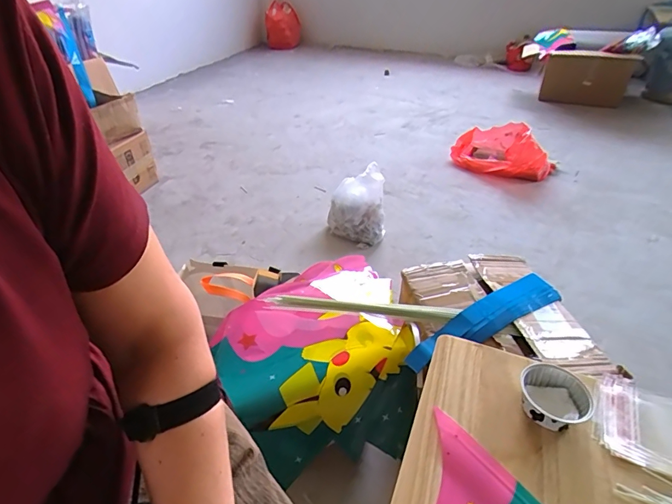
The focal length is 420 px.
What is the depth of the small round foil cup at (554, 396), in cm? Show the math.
Edges: (521, 400), (594, 400)
Real span ≈ 9.1 cm
Apparent span = 594 - 521 = 73 px
Depth = focal length · real span / apparent span = 420 · 9.1 / 73 = 52.4 cm
